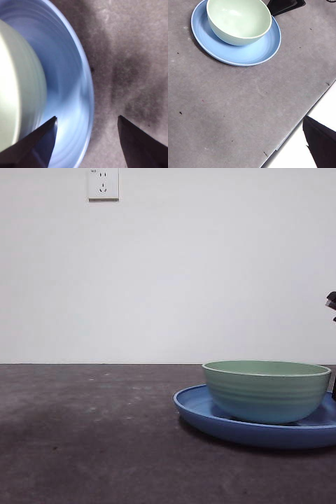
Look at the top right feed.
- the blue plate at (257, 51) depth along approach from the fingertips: 0.308 m.
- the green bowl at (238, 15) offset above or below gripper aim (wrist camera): Up by 0.049 m.
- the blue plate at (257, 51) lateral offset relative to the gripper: Right by 0.053 m.
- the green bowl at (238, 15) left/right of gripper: Right.
